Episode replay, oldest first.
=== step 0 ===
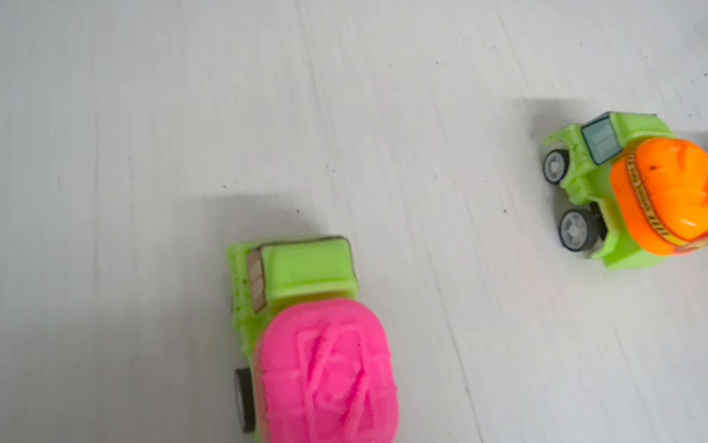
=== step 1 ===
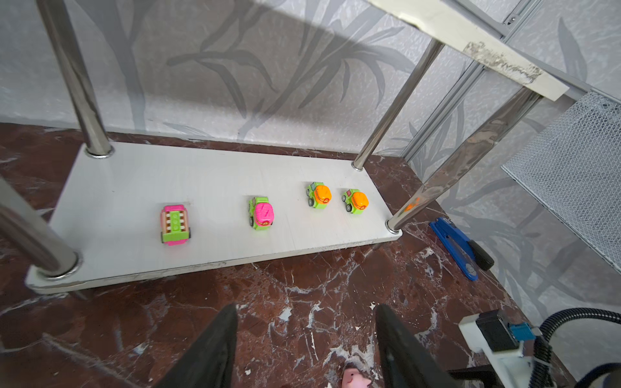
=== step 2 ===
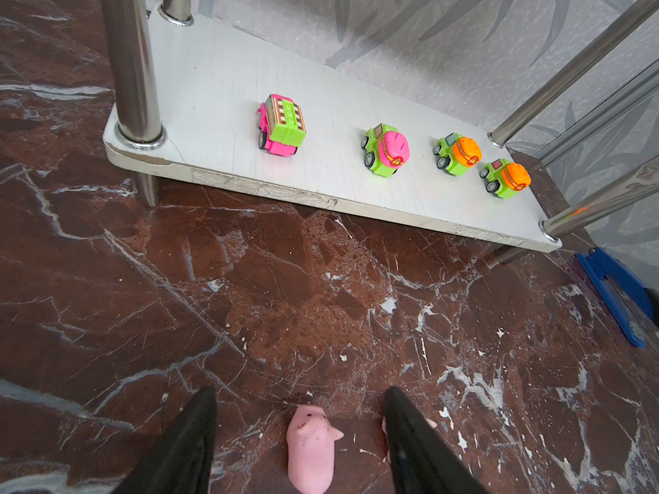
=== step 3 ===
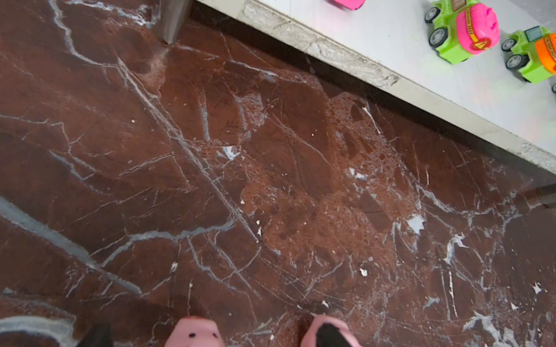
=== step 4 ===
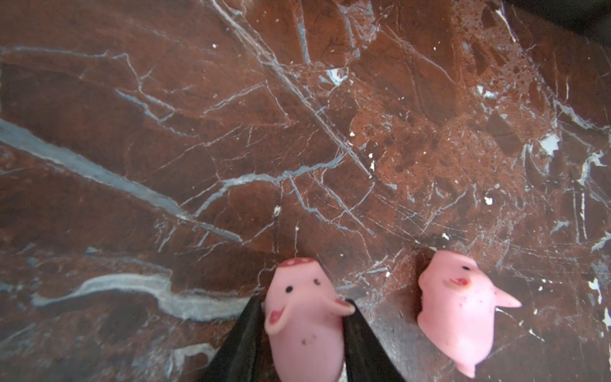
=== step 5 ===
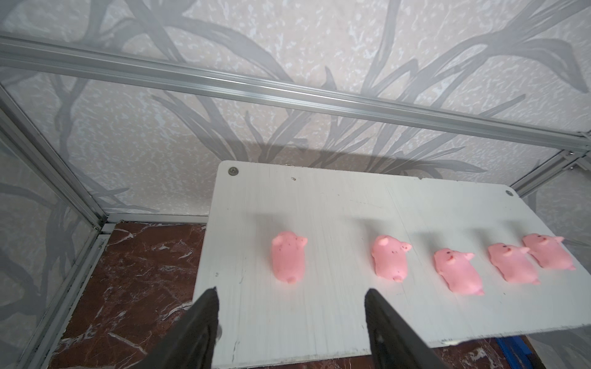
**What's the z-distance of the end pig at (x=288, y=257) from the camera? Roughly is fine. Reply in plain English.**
18 cm.

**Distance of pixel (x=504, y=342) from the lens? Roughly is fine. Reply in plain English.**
Estimated at 54 cm.

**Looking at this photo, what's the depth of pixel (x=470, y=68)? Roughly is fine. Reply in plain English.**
38 cm or so.

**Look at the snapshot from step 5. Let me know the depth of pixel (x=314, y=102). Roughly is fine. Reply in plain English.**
Depth: 36 cm.

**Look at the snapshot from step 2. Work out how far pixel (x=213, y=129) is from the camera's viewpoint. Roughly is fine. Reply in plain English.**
Maybe 21 cm.

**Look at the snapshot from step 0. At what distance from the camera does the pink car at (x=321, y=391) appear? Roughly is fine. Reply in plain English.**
Somewhere near 8 cm.

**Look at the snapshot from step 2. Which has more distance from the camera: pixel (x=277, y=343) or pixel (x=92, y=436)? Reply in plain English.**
It would be pixel (x=277, y=343).

